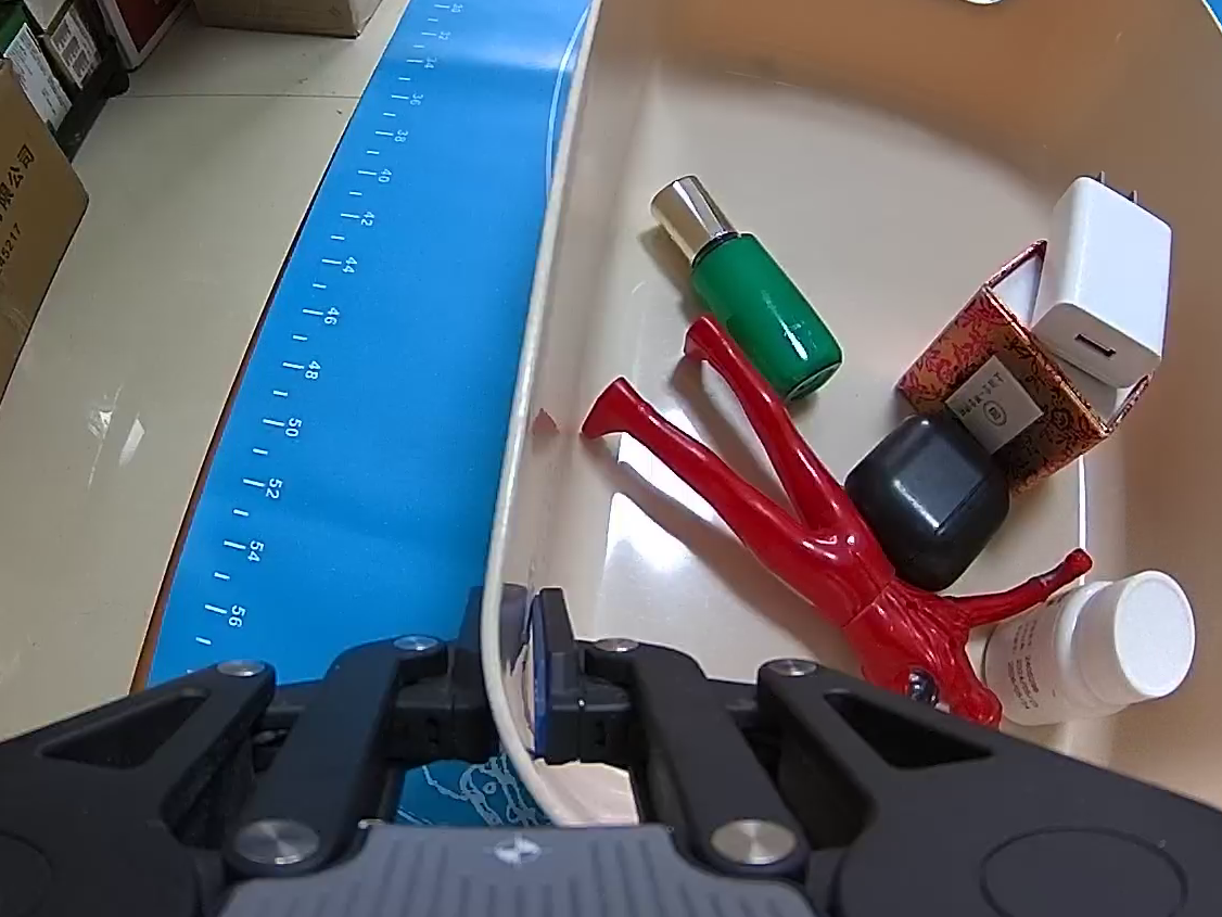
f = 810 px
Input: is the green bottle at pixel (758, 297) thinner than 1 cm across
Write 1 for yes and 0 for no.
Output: 0
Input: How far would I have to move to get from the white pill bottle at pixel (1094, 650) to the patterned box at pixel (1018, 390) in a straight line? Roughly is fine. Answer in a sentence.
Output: They're about 8 cm apart.
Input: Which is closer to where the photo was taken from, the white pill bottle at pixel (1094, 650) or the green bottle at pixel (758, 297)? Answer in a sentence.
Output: It's the white pill bottle.
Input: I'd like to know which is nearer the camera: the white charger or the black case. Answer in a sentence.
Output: The nearer one is the white charger.
